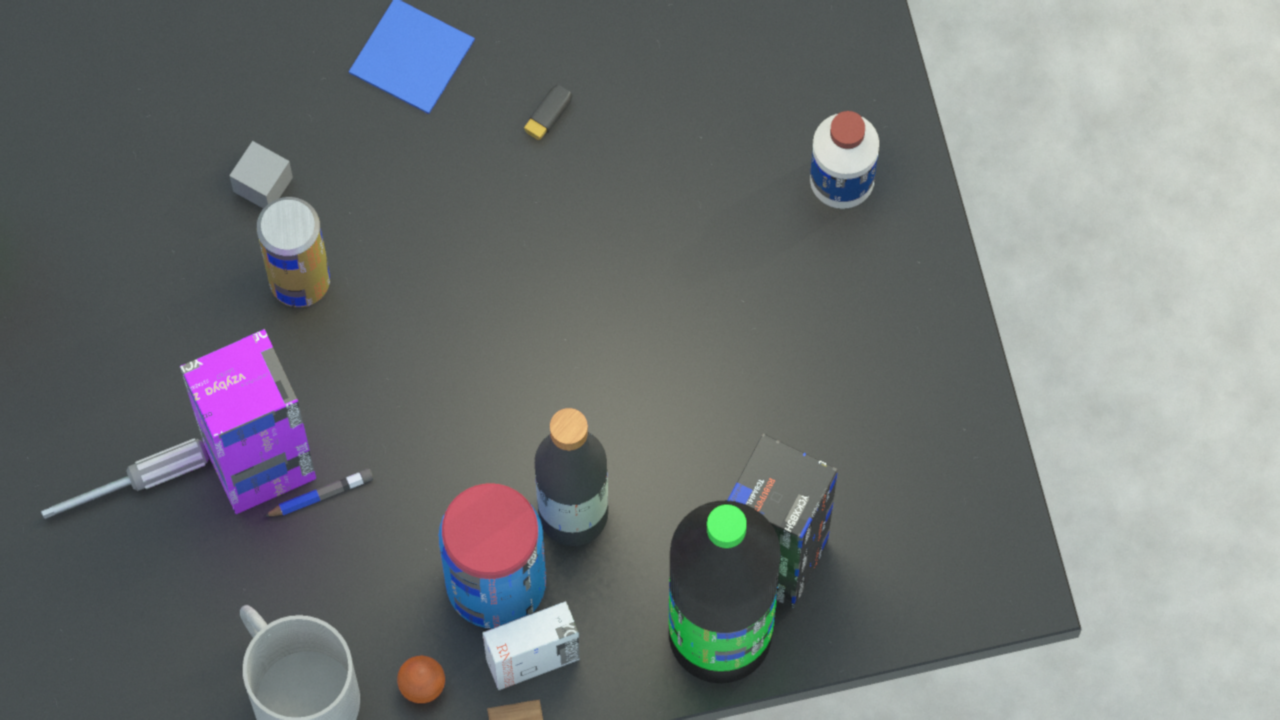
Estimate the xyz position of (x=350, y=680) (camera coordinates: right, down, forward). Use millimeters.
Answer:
(-237, 262, 3473)

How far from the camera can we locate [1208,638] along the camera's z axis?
4.48 m

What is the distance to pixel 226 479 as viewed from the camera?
3.54 m

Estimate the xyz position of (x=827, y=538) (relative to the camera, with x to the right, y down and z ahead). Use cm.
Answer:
(15.9, 15.1, 359.9)

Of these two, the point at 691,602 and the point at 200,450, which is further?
the point at 200,450

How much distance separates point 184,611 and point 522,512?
13.03 inches

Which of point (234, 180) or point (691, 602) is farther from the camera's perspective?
point (234, 180)

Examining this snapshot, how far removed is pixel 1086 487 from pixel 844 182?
97.0cm

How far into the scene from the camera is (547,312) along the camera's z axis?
12.100ft

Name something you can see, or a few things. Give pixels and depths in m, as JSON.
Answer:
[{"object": "can", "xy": [293, 252], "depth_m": 3.566}]

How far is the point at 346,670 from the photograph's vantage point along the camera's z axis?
3.58m

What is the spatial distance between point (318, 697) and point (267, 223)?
1.315 feet

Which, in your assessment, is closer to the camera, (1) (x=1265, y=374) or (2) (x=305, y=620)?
(2) (x=305, y=620)

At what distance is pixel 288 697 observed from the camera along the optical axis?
11.708 feet

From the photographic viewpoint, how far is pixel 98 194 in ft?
12.22

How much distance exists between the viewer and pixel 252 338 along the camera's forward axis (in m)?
3.46

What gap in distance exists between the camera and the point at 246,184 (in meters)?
3.69

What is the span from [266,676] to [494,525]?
26.1 cm
